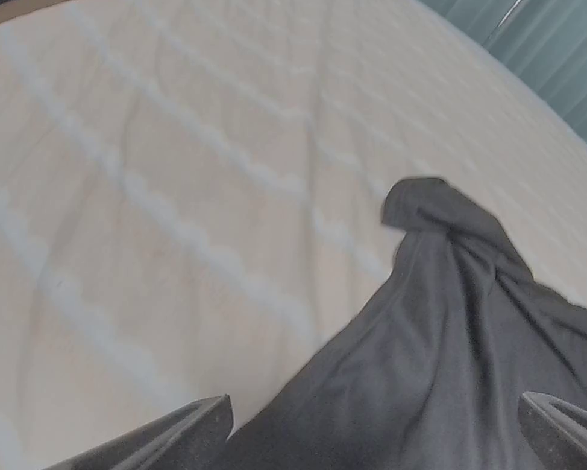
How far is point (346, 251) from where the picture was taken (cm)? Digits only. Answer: 22.1
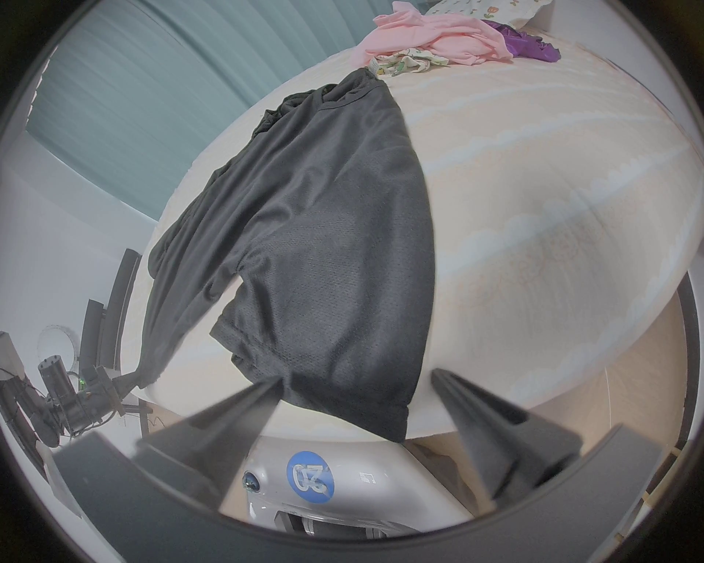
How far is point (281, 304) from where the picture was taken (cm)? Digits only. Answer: 11.6
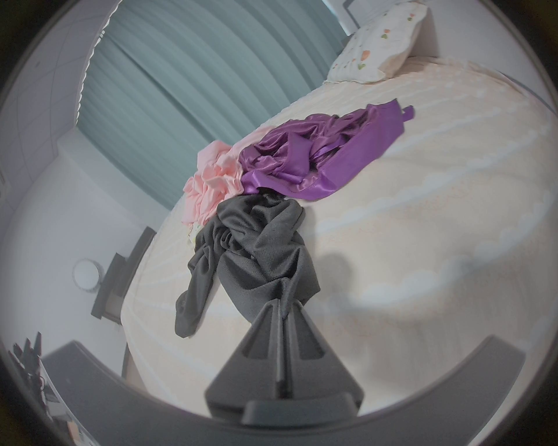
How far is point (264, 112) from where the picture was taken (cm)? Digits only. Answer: 119.7
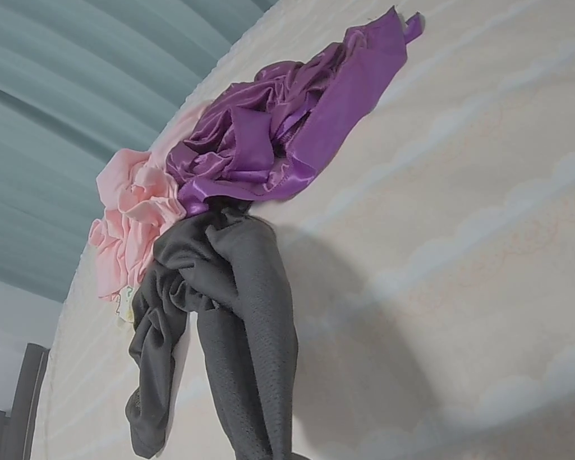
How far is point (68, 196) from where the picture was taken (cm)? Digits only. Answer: 166.0
